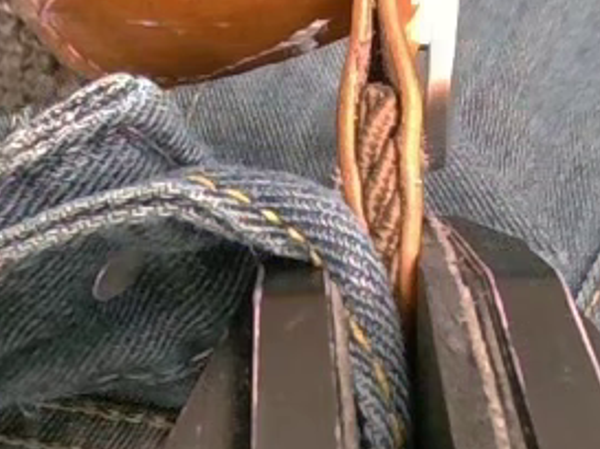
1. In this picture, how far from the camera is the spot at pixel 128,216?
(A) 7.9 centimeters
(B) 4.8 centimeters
(A)
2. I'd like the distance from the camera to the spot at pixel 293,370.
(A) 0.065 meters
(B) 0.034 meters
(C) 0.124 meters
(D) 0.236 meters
(A)
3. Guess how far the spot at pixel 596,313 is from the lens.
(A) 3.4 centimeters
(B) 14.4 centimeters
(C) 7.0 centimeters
(B)
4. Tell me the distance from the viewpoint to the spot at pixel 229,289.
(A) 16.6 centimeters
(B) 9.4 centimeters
(B)
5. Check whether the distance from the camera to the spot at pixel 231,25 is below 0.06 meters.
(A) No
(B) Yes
(A)
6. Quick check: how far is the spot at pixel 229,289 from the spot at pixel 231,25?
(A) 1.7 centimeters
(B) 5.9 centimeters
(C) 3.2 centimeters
(C)
